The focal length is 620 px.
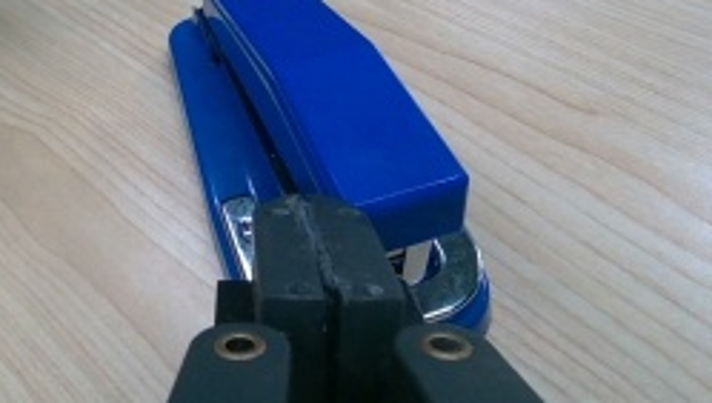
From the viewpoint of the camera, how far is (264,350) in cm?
6.9

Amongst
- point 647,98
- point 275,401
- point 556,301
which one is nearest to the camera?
point 275,401

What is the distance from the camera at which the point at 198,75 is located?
185 millimetres

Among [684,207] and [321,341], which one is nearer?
[321,341]

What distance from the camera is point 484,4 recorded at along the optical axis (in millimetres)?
232

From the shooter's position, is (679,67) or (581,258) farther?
(679,67)

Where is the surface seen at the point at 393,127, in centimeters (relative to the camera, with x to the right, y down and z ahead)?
(0.7, -1.5, 12.9)

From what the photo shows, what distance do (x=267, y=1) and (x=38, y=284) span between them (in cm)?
9.6

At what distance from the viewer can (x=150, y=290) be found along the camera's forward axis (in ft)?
0.502

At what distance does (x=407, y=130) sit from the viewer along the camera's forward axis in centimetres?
12.9

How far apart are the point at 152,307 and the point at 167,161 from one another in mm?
49

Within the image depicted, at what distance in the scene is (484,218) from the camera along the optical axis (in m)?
0.173

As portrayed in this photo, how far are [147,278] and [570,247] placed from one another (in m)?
0.108

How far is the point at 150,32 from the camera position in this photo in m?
0.217

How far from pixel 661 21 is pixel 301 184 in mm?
162

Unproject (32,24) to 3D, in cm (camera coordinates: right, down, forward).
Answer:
(-12.1, -6.7, 21.9)

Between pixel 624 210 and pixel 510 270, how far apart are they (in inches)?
1.48

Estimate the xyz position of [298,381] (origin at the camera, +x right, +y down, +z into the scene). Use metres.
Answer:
(-0.007, 0.022, 0.077)

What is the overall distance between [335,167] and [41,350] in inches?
3.42

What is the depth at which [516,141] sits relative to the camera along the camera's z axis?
0.625 feet

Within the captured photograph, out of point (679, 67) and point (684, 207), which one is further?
point (679, 67)

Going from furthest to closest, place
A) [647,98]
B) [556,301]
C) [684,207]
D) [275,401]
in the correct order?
[647,98] → [684,207] → [556,301] → [275,401]

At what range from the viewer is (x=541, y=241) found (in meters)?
0.169
